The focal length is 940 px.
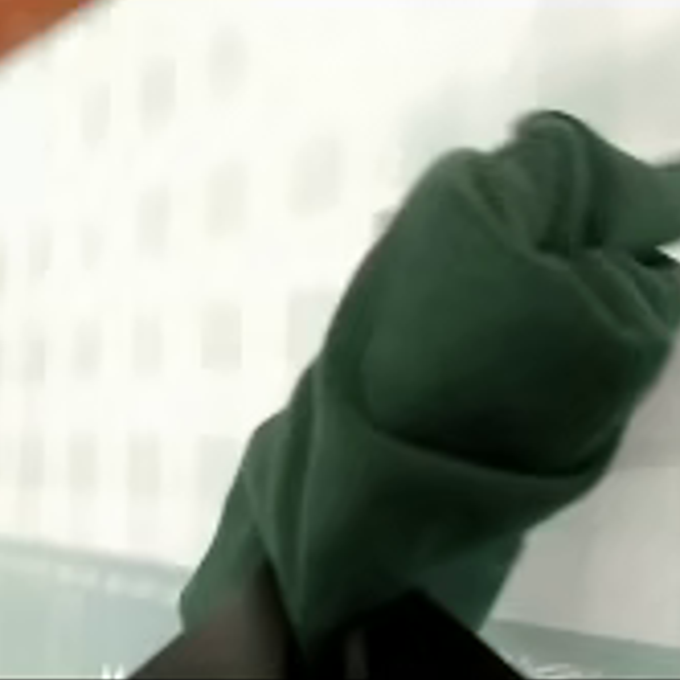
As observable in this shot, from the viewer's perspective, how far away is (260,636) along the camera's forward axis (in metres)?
0.14

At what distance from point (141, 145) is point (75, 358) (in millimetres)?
166

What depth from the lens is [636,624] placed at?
1.219ft

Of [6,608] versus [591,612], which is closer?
[591,612]

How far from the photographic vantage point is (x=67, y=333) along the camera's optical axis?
0.70 meters

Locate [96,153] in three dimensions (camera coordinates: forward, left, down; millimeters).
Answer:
(690, 178, -136)

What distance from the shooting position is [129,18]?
2.197 ft

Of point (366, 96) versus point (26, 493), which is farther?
point (26, 493)

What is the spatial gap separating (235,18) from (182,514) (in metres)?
0.31

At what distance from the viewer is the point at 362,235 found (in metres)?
0.49

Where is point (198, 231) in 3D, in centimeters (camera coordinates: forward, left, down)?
(59.4, 8.9, -6.8)

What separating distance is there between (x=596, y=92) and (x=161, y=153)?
321mm

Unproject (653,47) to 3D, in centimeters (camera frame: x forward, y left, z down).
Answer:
(38.0, -12.3, -11.5)

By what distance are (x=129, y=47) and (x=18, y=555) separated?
39.9 cm

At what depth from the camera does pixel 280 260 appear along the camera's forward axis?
0.54m

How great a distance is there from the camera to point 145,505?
619 millimetres

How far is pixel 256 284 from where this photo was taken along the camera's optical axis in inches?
21.71

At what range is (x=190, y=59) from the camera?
2.002 feet

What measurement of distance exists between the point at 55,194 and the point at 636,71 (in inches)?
19.06

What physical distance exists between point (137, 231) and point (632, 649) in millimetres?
423

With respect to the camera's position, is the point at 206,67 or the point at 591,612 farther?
the point at 206,67
